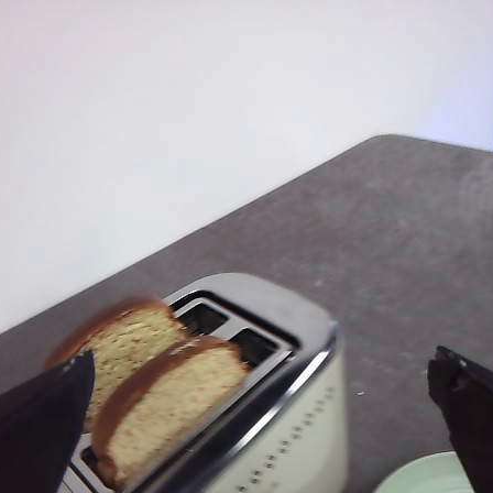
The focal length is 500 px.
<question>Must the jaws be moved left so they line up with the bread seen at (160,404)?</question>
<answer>Yep.</answer>
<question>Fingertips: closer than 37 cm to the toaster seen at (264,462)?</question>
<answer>Yep.</answer>
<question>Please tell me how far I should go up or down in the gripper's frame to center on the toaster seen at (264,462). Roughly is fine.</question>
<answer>Down: 16 cm.</answer>
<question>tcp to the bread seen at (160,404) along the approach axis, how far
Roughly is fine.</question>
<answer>Approx. 13 cm.</answer>
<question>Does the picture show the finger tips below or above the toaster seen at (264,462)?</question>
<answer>Above.</answer>
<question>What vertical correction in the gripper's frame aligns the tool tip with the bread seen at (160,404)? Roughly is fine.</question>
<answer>Down: 11 cm.</answer>
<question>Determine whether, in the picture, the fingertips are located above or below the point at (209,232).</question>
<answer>Below.</answer>
